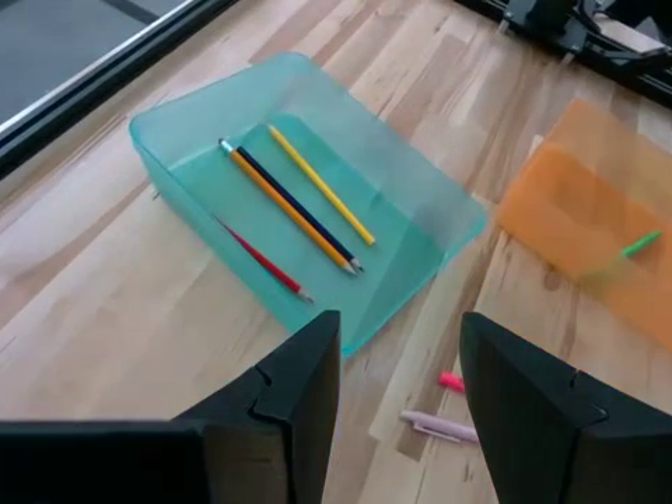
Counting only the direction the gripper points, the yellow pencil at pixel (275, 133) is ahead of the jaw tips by 384 mm.
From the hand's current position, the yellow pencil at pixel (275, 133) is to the left.
